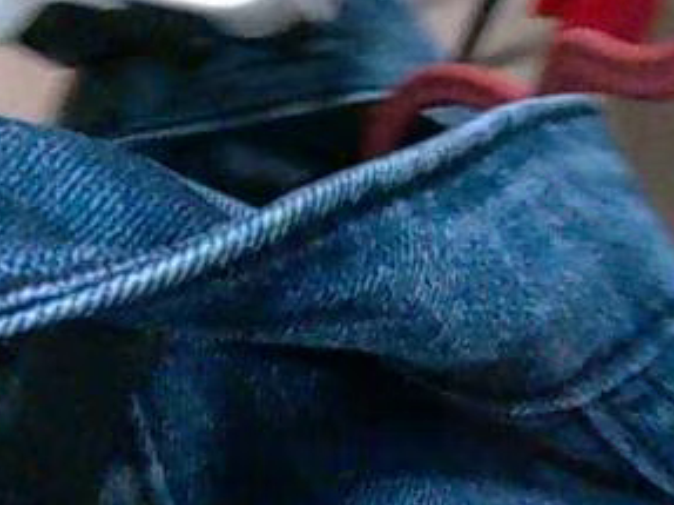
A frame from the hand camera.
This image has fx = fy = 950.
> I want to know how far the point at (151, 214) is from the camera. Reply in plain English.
The distance between the lens and the point at (151, 214) is 9.1 centimetres.
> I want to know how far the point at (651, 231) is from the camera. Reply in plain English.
The distance between the lens and the point at (651, 231) is 13.8 centimetres.
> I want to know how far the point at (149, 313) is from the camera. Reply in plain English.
The distance between the lens and the point at (149, 313) is 8.2 centimetres.
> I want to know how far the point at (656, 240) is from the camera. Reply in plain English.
The distance between the lens and the point at (656, 240) is 13.8 centimetres.
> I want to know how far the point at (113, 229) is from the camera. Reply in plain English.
The distance between the lens and the point at (113, 229) is 8.9 centimetres.
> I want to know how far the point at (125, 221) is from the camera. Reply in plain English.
The distance between the lens and the point at (125, 221) is 9.0 centimetres.
